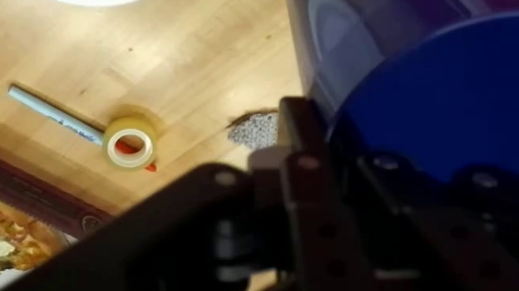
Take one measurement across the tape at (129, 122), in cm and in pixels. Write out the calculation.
True span ~ 4.4 cm
Edge pixels: (129, 117), (129, 168)
Apparent span = 168 - 117 = 51 px
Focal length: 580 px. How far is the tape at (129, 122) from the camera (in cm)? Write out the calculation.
Depth = focal length * true span / apparent span = 580 * 4.4 / 51 = 50.0 cm
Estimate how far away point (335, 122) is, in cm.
14.6
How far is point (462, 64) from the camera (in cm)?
19.7
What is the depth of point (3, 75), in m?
0.46
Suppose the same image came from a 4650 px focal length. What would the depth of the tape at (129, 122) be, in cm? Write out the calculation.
Depth = focal length * true span / apparent span = 4650 * 4.4 / 51 = 401.2 cm
